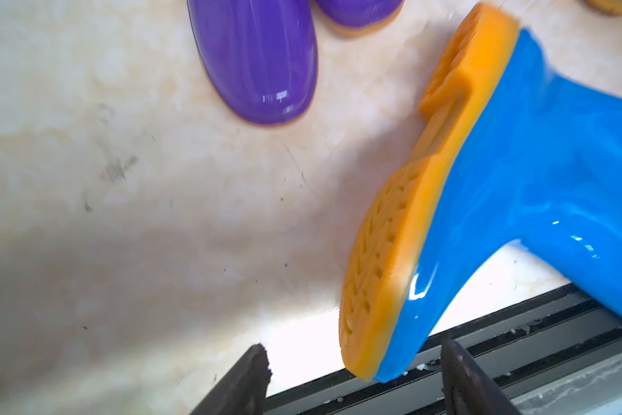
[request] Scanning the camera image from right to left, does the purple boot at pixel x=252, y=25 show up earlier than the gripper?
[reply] no
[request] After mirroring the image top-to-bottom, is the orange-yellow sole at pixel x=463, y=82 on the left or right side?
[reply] right
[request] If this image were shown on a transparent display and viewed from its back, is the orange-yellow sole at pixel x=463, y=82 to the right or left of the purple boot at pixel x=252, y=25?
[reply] left
